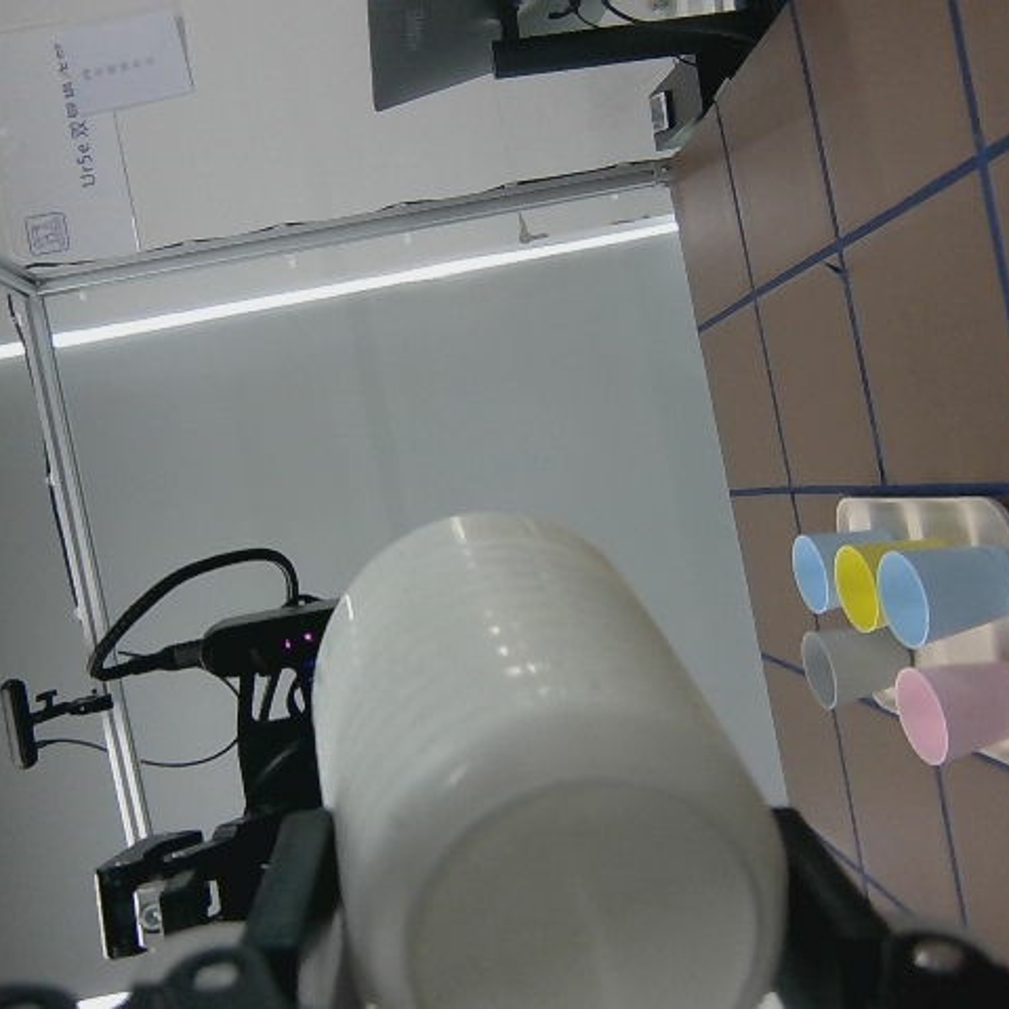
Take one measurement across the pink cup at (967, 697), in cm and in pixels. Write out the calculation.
Actual size ≈ 6.5 cm
Opposite edges: (964, 665), (972, 751)
Apparent size = sqrt((972 - 964)^2 + (751 - 665)^2) = 86 px
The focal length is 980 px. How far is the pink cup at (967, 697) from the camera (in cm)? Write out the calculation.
Distance = focal length * actual size / apparent size = 980 * 6.5 / 86 = 74.1 cm
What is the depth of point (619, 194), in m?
1.423
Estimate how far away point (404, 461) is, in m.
2.451
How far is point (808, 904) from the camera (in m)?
0.126
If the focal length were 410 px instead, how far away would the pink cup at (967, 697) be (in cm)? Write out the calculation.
Distance = focal length * actual size / apparent size = 410 * 6.5 / 86 = 31.0 cm
